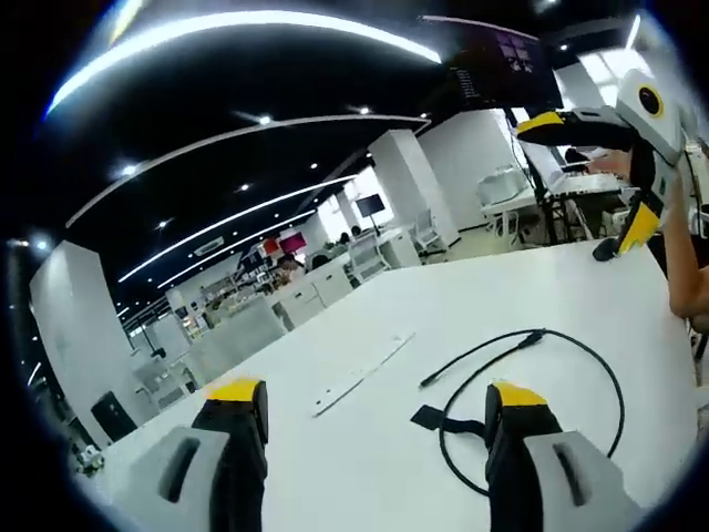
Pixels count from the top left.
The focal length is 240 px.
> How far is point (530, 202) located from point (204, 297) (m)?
My estimate is 6.377 m.
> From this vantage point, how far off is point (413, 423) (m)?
About 0.277 m from the camera.
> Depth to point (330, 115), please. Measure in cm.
I'd estimate 278.9 cm.
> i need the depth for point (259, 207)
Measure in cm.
The depth is 477.8 cm.
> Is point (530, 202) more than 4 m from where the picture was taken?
no
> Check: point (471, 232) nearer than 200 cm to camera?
no
